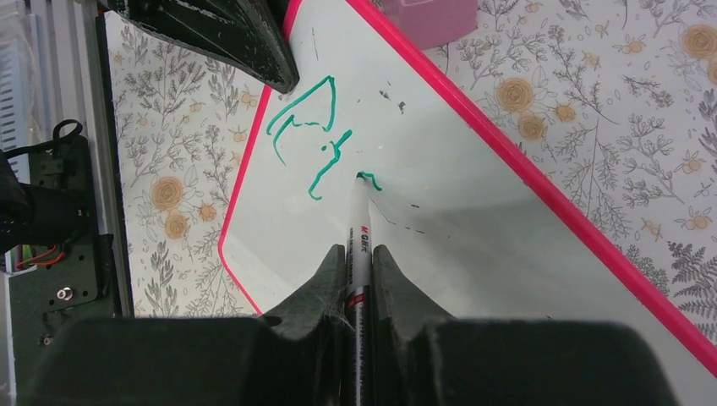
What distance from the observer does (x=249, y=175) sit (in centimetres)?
26.3

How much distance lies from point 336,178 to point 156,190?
0.31 m

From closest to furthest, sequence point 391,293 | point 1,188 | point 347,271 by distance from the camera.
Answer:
point 391,293 → point 347,271 → point 1,188

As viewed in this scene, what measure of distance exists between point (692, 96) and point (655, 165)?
85 mm

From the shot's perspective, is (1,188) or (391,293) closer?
(391,293)

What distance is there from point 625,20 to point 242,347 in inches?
20.43

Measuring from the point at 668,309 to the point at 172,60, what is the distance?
0.52m

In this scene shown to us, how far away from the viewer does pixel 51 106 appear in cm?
45.2

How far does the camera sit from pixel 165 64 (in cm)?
44.6

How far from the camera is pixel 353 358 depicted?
0.315ft

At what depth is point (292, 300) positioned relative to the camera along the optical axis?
88 mm

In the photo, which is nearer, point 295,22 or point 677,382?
point 677,382

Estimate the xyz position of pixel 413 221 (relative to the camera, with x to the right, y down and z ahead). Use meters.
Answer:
(0.026, 0.007, 0.182)

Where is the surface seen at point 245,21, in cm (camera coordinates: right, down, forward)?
(-5.4, -8.6, 16.7)

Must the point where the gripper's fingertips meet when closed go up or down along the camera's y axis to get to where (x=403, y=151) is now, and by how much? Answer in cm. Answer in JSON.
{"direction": "up", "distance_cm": 4.4}

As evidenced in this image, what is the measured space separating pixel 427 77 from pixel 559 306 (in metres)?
0.11

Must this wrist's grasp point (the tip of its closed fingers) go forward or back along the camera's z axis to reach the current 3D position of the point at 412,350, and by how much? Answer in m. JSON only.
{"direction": "back", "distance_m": 0.106}

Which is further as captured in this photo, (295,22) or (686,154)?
(686,154)

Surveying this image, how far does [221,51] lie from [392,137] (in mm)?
98

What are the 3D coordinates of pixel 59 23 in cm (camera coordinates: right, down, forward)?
(-39.4, -24.0, 47.1)

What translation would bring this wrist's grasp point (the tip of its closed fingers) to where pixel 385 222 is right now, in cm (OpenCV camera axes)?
(1.3, -1.0, 4.6)

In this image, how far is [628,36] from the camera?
394 millimetres

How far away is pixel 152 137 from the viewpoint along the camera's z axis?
432 mm

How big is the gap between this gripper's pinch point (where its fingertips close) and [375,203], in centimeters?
5.0

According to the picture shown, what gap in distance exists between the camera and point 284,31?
7.23 inches

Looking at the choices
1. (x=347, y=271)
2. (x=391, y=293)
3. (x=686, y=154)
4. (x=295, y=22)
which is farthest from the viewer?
(x=686, y=154)

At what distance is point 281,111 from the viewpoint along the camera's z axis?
213mm
